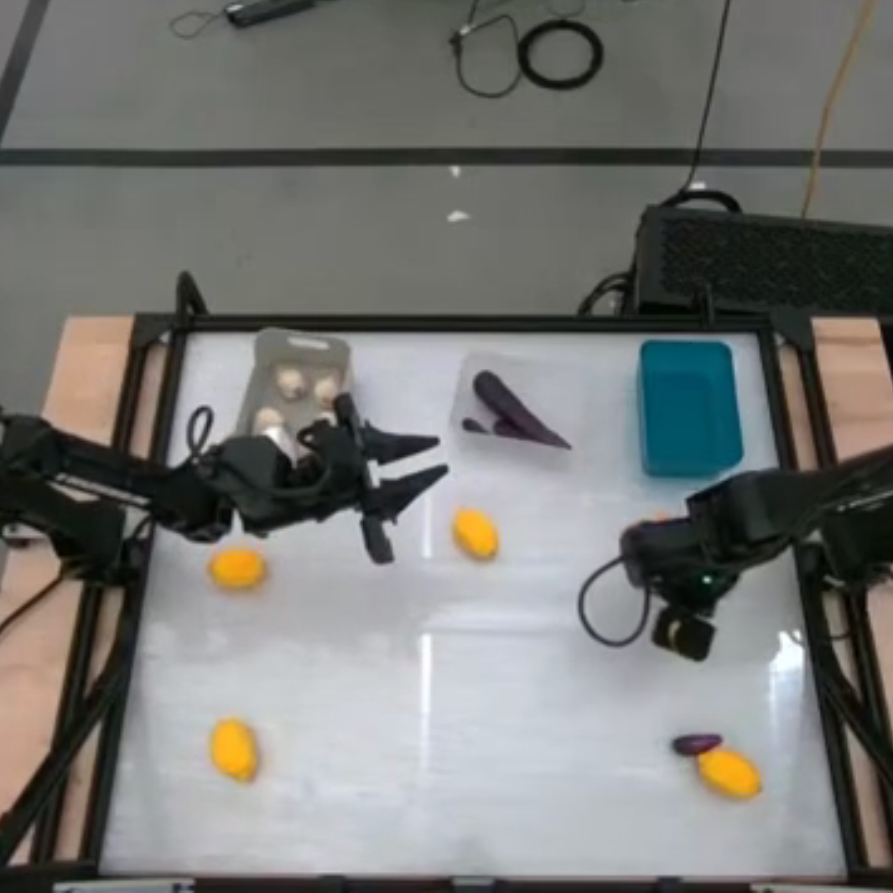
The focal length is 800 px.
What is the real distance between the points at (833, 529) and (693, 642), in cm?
22.6
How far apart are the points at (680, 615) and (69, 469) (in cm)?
61.8
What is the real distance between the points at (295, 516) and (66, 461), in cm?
21.7
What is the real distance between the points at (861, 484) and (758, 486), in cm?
8.3
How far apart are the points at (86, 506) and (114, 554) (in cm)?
6.4
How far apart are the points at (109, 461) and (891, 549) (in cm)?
81.5
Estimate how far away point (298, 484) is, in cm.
80.3
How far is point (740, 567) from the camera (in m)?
0.728
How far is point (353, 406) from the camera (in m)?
0.837
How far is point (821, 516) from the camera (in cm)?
71.7
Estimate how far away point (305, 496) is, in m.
0.796
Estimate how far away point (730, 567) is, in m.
0.735
